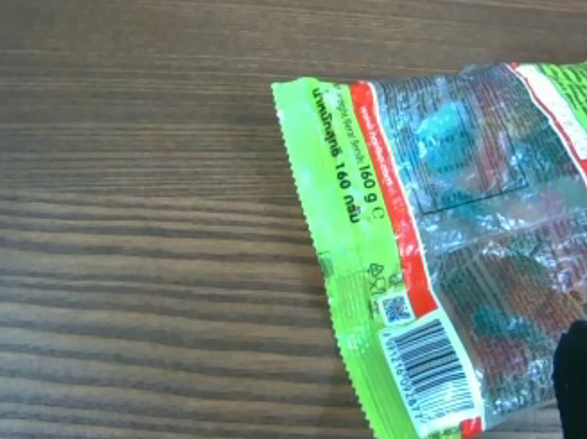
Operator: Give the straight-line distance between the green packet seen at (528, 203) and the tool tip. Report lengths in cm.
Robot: around 15.2 centimeters
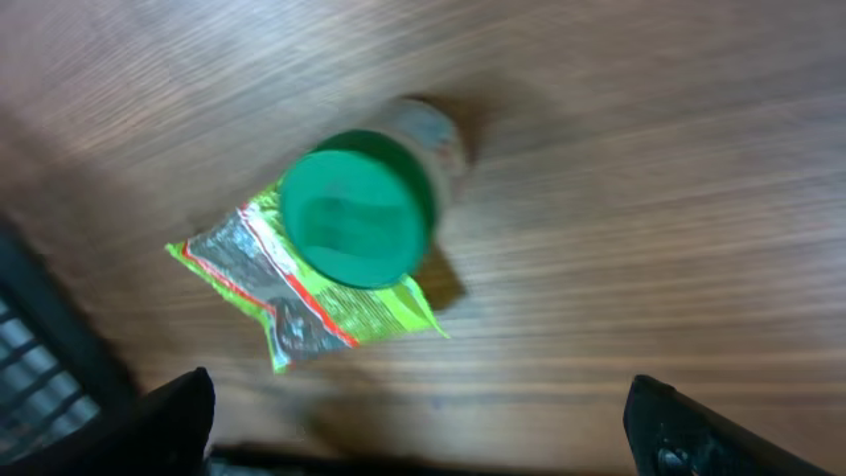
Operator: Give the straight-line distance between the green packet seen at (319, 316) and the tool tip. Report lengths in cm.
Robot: around 21.2 centimeters
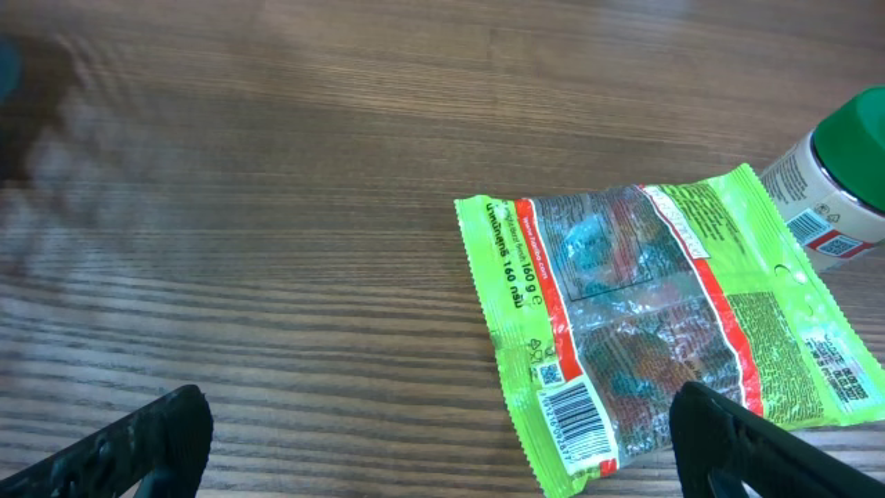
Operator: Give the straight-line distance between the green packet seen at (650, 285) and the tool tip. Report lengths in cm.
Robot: around 15.3 centimeters
